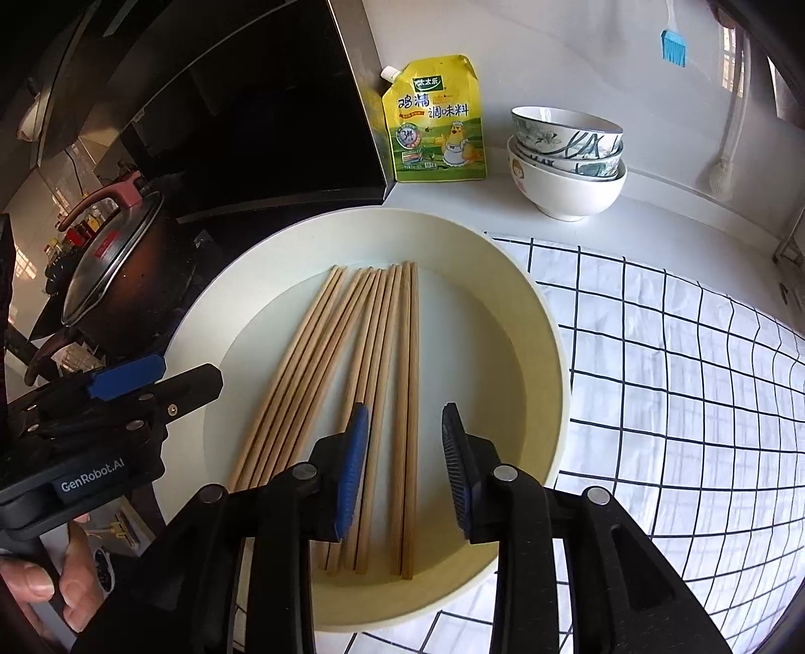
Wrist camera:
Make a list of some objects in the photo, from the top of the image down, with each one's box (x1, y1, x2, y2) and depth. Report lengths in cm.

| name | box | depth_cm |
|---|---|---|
| yellow seasoning pouch | [383, 55, 486, 182] | 30.4 |
| white patterned bowl | [512, 106, 623, 159] | 19.3 |
| white patterned bowl | [507, 136, 627, 221] | 24.6 |
| white patterned bowl | [513, 139, 623, 180] | 20.7 |
| wooden chopstick | [388, 262, 411, 576] | 17.3 |
| wooden chopstick | [355, 265, 401, 574] | 22.7 |
| wooden chopstick | [227, 267, 345, 492] | 19.2 |
| wooden chopstick | [274, 268, 373, 474] | 21.5 |
| wooden chopstick | [328, 270, 389, 574] | 15.6 |
| wooden chopstick | [257, 270, 365, 485] | 20.7 |
| wooden chopstick | [318, 270, 381, 575] | 15.3 |

